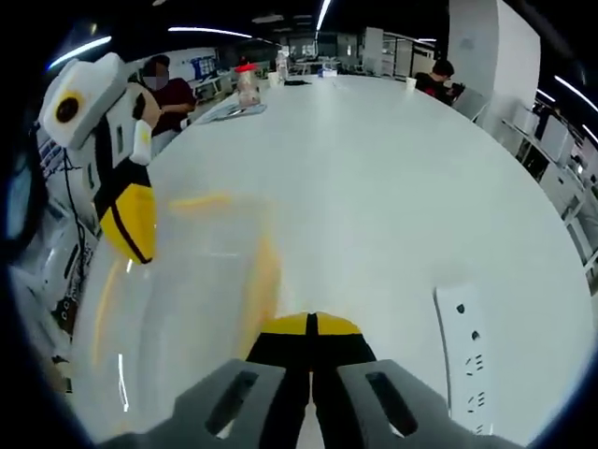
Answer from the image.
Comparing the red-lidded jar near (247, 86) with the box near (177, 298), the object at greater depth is the red-lidded jar.
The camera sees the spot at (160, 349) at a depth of 0.133 metres.
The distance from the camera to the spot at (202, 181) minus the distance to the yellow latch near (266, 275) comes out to 0.120 metres.
